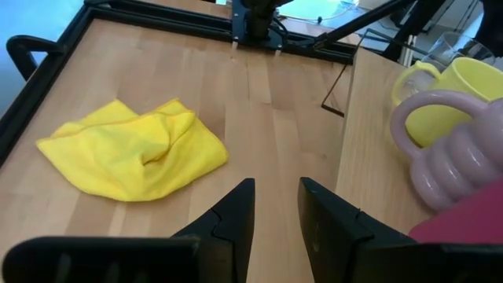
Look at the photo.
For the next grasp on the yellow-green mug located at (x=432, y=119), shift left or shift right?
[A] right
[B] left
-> A
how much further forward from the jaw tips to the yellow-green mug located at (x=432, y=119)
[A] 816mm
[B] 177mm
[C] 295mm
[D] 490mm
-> B
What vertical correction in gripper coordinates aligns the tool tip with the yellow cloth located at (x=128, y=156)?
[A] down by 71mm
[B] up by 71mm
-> A
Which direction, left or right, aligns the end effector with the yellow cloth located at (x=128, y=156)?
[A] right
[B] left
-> B
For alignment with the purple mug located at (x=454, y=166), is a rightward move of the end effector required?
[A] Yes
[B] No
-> A
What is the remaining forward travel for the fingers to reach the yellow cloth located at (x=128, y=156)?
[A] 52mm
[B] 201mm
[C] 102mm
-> B
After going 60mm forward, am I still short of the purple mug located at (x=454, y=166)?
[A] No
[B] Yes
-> B
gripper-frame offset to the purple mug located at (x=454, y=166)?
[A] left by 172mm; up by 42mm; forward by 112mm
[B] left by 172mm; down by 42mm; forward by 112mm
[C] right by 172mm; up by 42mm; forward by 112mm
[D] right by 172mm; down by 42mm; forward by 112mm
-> D
